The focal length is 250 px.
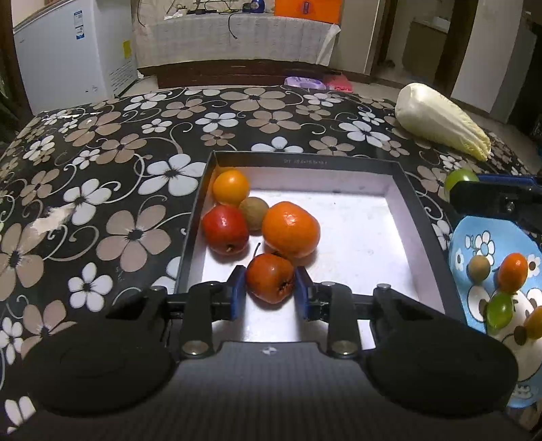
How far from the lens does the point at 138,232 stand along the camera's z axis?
197mm

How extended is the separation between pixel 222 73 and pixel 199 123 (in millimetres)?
1425

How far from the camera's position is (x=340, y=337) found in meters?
0.06

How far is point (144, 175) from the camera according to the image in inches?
9.64

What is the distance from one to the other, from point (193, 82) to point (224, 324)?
5.715 ft

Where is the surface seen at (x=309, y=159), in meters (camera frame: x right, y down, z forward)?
(0.033, -0.046, 0.214)

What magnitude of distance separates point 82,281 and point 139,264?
5.6cm

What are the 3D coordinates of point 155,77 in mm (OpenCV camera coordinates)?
(-943, -1112, 1701)

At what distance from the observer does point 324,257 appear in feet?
0.63

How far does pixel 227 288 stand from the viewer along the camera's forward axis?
0.371 ft

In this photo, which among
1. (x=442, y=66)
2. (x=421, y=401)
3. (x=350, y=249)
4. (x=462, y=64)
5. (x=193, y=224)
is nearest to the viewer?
(x=421, y=401)

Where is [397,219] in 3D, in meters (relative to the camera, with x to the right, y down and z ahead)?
(0.116, 0.006, 0.212)

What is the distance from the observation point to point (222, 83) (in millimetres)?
1531

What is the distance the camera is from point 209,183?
20.1cm

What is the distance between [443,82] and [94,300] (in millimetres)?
3013

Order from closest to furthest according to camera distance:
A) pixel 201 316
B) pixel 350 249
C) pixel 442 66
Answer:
pixel 201 316
pixel 350 249
pixel 442 66

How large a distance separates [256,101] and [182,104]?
0.12 metres

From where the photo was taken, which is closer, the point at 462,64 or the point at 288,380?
the point at 288,380

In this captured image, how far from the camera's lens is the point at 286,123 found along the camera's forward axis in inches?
13.07

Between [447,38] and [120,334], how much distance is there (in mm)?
3055

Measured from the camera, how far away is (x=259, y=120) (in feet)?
1.10

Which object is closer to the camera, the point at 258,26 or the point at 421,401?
the point at 421,401

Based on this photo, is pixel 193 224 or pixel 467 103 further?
pixel 467 103
